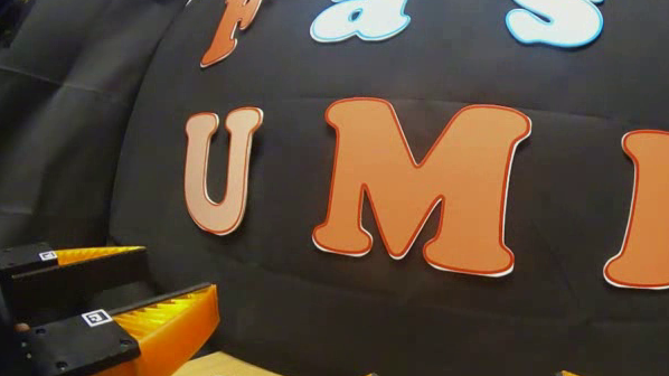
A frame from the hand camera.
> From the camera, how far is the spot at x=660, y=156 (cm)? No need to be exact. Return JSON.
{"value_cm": 40}
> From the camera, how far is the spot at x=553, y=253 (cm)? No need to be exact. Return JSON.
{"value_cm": 47}
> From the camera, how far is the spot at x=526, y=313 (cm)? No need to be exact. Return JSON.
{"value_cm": 48}
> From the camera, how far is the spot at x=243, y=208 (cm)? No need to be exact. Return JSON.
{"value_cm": 73}
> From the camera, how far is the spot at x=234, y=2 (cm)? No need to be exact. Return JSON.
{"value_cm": 92}
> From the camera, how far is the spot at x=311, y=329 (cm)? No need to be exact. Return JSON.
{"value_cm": 67}
